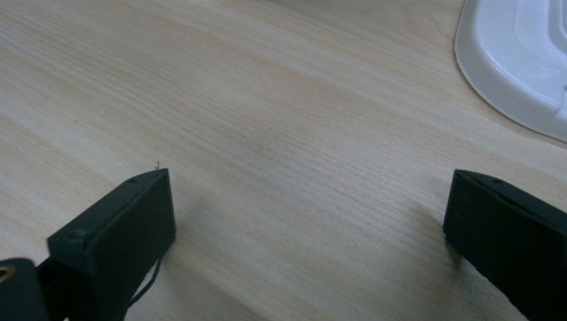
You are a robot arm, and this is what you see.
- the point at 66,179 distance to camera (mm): 105
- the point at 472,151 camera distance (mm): 111
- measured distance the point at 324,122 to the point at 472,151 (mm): 58
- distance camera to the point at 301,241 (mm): 95
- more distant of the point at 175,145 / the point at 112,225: point at 175,145
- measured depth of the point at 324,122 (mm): 117
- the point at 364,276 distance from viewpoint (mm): 90
